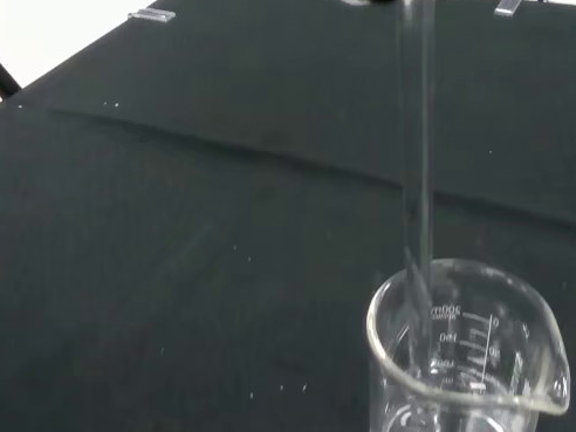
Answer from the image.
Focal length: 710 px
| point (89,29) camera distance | 101.6 inches. |
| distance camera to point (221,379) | 14.3 inches. |
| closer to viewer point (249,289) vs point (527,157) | Point (249,289). |
